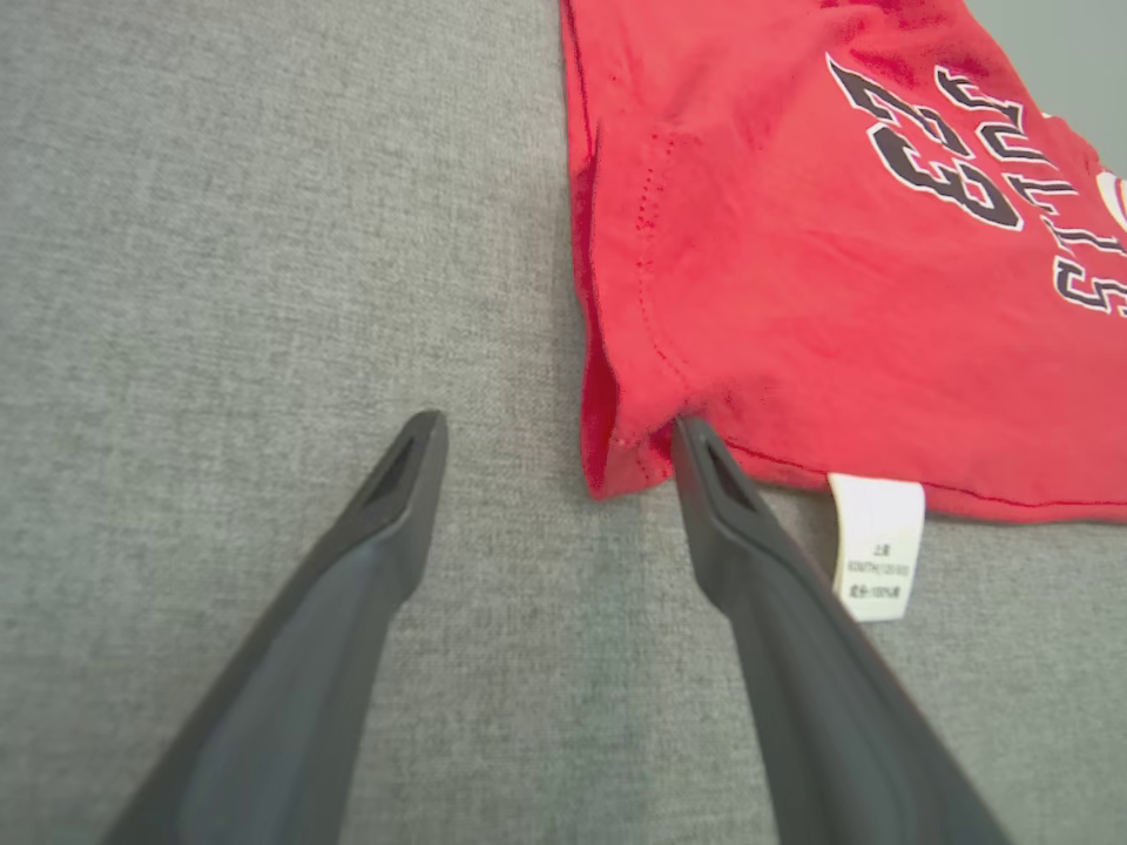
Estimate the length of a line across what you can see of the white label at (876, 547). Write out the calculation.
Physical size ≈ 3.1 cm
Endpoints: (876, 479), (876, 620)
Size in pixels = 620 − 479 = 141 px
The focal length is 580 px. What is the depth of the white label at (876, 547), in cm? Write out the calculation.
Depth = focal length × physical size ÷ size in pixels = 580 × 3.1 ÷ 141 = 12.8 cm
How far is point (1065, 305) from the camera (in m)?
0.21
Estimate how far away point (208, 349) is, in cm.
9.7
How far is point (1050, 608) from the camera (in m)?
0.15
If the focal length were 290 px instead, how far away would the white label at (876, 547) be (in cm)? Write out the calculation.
Depth = focal length × physical size ÷ size in pixels = 290 × 3.1 ÷ 141 = 6.4 cm
